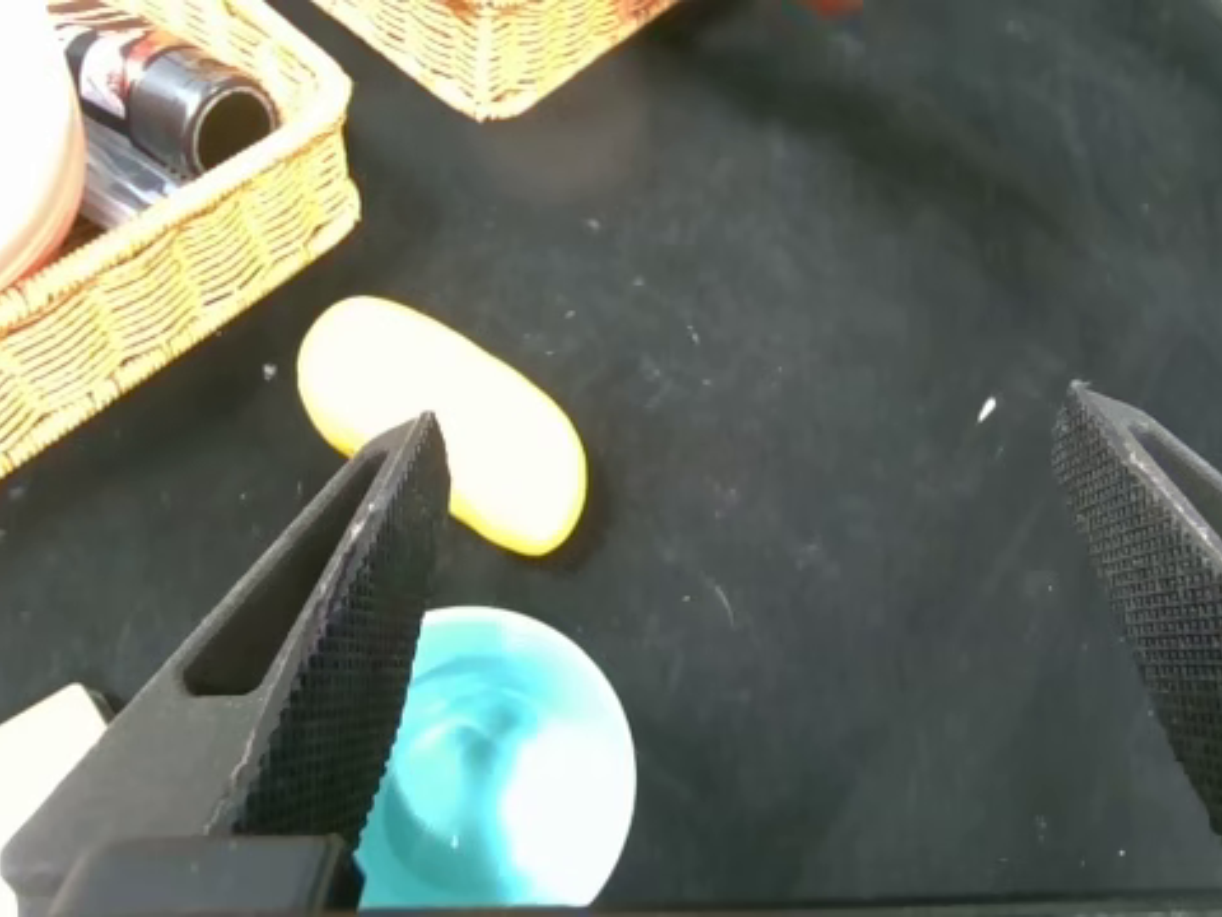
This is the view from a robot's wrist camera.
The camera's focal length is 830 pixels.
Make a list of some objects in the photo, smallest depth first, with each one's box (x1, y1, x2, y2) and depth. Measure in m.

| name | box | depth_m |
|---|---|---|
| turquoise bowl | [356, 606, 636, 907] | 0.268 |
| yellow oval object | [298, 298, 586, 555] | 0.286 |
| black cylindrical bottle | [51, 0, 275, 178] | 0.302 |

